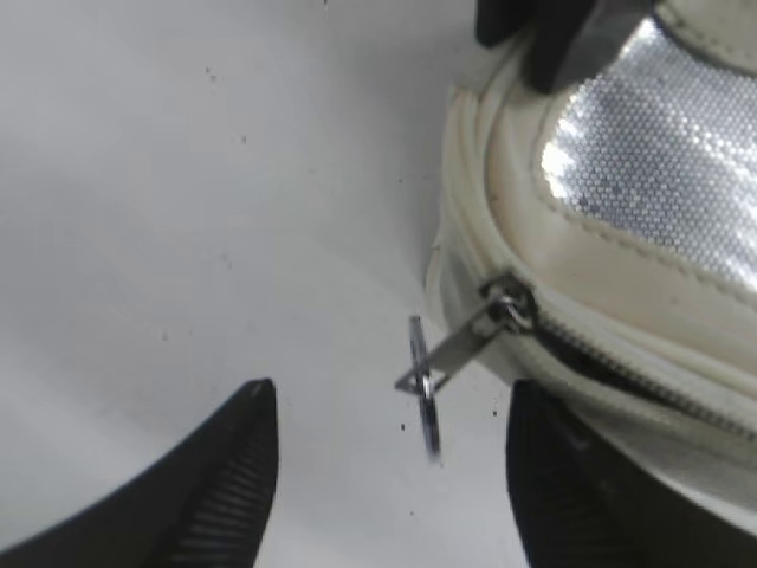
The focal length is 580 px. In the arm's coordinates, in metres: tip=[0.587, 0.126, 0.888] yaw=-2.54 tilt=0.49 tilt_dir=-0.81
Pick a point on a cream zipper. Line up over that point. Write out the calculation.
Cream zipper: at (639, 368)
Going straight down, the gripper lands at: (410, 386)
Gap right in the image ≈ 0.042 m
Gap up in the image ≈ 0.016 m
Image right, in the arm's axes = (cos(yaw), sin(yaw)) = (cos(-2.54), sin(-2.54)) = (-0.824, -0.566)
Image up, in the arm's axes = (-sin(yaw), cos(yaw)) = (0.566, -0.824)
Move = gap right · image right + gap up · image up = 0.042 · (-0.824, -0.566) + 0.016 · (0.566, -0.824) = (-0.026, -0.037) m
New position = tip + move = (0.587, 0.126) + (-0.026, -0.037) = (0.561, 0.089) m
Distance to move = √((-0.026)² + (-0.037)²) = 0.045 m
Already lined up (within 0.02 m)? 0.045 ≥ 0.02, so no
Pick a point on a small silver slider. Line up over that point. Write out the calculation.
Small silver slider: at (509, 305)
Going straight down, the gripper lands at: (410, 386)
Gap right in the image ≈ 0.022 m
Gap up in the image ≈ 0.026 m
Image right, in the arm's axes = (cos(yaw), sin(yaw)) = (cos(-2.54), sin(-2.54)) = (-0.824, -0.566)
Image up, in the arm's axes = (-sin(yaw), cos(yaw)) = (0.566, -0.824)
Move = gap right · image right + gap up · image up = 0.022 · (-0.824, -0.566) + 0.026 · (0.566, -0.824) = (-0.003, -0.034) m
New position = tip + move = (0.587, 0.126) + (-0.003, -0.034) = (0.584, 0.092) m
Distance to move = √((-0.003)² + (-0.034)²) = 0.034 m
Already lined up (within 0.02 m)? 0.034 ≥ 0.02, so no
